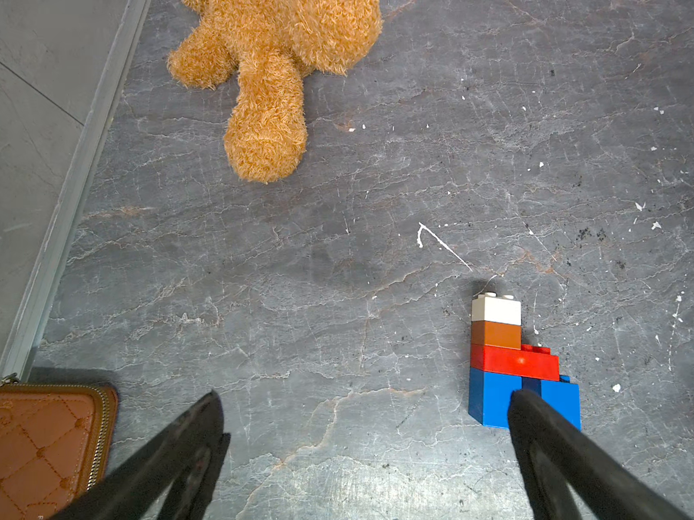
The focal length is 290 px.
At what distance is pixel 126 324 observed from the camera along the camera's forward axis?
29.0 cm

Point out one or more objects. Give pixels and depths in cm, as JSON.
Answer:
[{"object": "worktop", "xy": [359, 225], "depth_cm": 29.9}, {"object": "teddy bear", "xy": [269, 67], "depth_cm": 27.3}, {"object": "brown zip wallet", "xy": [31, 446], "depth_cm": 24.3}]

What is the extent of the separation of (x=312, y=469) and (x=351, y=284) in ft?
0.49

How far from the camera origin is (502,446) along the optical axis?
251 millimetres

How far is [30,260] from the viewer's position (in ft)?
1.16

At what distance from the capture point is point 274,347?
27.8 cm

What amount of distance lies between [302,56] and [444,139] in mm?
170

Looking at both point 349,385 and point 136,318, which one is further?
point 136,318

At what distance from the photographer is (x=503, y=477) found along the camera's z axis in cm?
24.6

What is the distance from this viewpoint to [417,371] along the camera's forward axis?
267 millimetres

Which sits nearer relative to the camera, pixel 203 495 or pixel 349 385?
pixel 203 495

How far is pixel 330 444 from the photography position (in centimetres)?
25.9

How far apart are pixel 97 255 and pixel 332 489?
301 mm

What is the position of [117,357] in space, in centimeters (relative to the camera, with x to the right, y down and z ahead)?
(-20.6, 8.2, 28.4)

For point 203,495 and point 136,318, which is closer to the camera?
point 203,495

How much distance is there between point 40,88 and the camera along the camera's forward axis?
1.121ft

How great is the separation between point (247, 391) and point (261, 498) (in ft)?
0.26

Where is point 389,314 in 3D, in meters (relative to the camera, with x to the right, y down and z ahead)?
(0.042, 0.048, 0.279)
